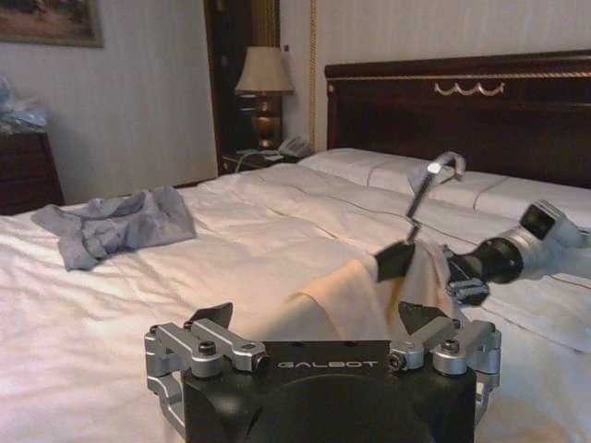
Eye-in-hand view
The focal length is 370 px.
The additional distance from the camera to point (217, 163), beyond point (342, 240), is 2.834 m.
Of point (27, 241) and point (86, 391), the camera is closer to point (86, 391).
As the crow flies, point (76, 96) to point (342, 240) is 2.962 m.
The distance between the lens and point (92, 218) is 1.166 m.
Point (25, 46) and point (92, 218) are 2.492 m apart.
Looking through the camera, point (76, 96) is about 3.027 m away.
